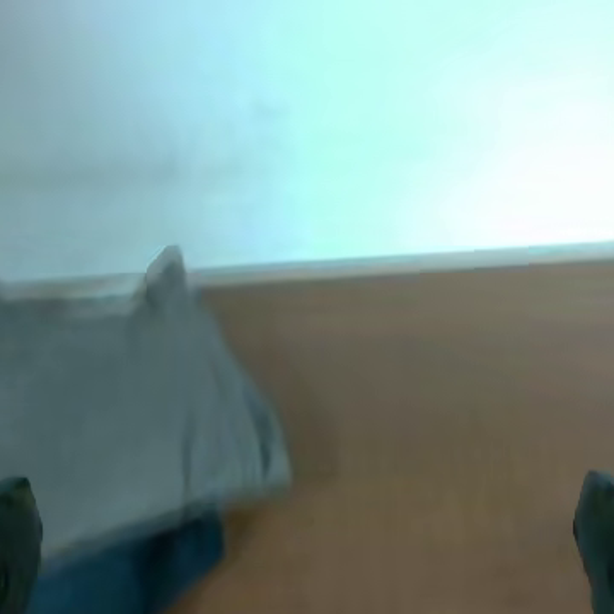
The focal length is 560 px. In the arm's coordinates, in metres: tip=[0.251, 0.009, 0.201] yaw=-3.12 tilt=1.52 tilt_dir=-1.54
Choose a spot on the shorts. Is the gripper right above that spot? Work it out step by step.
Shorts: pixel (21, 418)
Spot straight below the gripper: below the image
Error right in the image ≈ -0.171 m
Error up in the image ≈ 0.171 m
Image right, in the arm's axes = (cos(yaw), sin(yaw)) = (cos(-3.12), sin(-3.12)) = (-1.000, -0.022)
Image up, in the arm's axes = (-sin(yaw), cos(yaw)) = (0.022, -1.000)
Move = error right · image right + error up · image up = -0.171 · (-1.000, -0.022) + 0.171 · (0.022, -1.000) = (0.175, -0.167) m
New position = tip + move = (0.251, 0.009) + (0.175, -0.167) = (0.426, -0.158) m
Length of the move = √(0.175² + (-0.167)²) = 0.242 m
Lined up (within 0.02 m)? 0.242 ≥ 0.02, so no
